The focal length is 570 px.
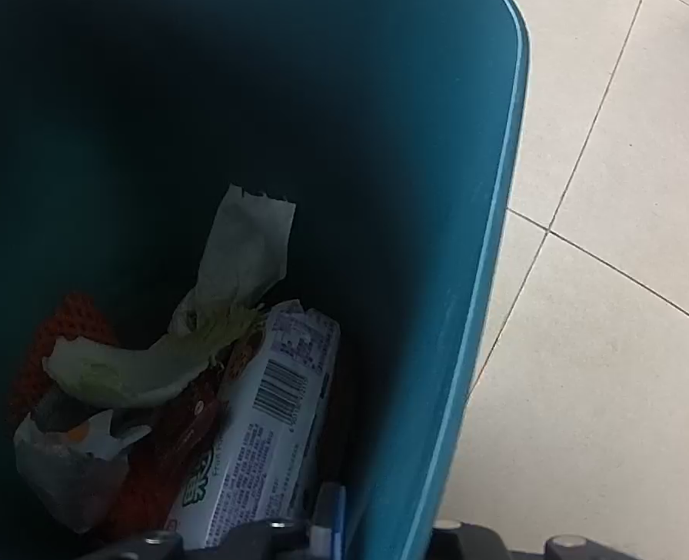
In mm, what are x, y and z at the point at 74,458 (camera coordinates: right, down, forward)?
(-131, 81, 246)

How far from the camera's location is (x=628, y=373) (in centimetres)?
39.4

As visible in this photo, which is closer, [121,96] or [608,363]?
[121,96]

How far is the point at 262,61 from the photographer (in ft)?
0.668

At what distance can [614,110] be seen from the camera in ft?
1.759

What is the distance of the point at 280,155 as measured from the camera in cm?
24.6

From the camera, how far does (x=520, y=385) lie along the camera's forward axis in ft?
1.262

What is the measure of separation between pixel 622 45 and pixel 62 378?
67.2cm

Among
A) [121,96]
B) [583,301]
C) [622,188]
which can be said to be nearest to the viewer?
[121,96]

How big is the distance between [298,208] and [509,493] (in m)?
0.228

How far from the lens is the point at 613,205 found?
0.471m

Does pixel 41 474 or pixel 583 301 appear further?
pixel 583 301

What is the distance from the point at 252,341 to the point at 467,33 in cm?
21.7

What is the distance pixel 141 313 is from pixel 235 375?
7.8cm

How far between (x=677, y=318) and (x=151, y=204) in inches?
15.90

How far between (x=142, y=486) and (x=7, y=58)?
0.213 m

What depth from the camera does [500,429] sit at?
0.368 meters

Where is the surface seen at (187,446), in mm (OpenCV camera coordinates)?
(-81, 82, 277)

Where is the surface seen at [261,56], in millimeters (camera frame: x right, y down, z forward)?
(-31, -83, 202)

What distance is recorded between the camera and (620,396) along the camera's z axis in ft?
1.263

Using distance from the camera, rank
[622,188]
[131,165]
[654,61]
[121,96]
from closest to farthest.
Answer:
1. [121,96]
2. [131,165]
3. [622,188]
4. [654,61]

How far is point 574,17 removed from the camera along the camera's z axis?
617 millimetres

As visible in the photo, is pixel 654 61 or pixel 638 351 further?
pixel 654 61
